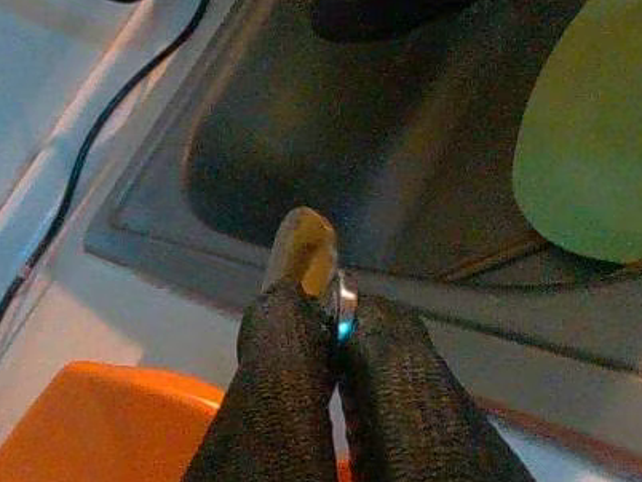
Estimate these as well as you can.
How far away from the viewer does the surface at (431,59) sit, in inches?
Around 20.1 in.

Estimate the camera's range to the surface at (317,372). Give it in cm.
Looks like 7.6 cm.

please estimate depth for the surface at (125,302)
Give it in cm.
Approximately 34.0 cm.

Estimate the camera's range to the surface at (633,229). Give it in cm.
It's roughly 34.8 cm from the lens.

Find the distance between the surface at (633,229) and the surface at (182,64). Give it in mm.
~310 mm

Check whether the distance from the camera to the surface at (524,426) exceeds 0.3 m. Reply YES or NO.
NO

